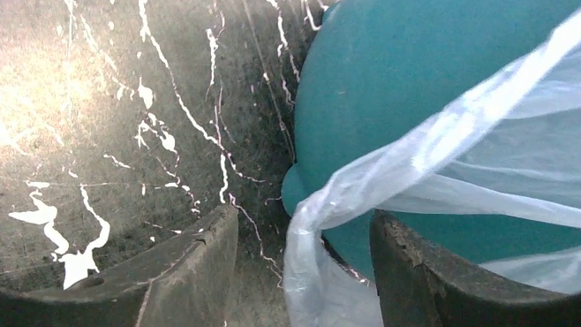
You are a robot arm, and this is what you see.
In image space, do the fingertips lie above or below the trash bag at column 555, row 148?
The fingertips appear below the trash bag at column 555, row 148 in the image.
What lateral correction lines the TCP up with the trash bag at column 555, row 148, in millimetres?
From here, 76 millimetres right.
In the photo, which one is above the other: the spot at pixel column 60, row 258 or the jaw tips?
In the photo, the jaw tips are above the spot at pixel column 60, row 258.
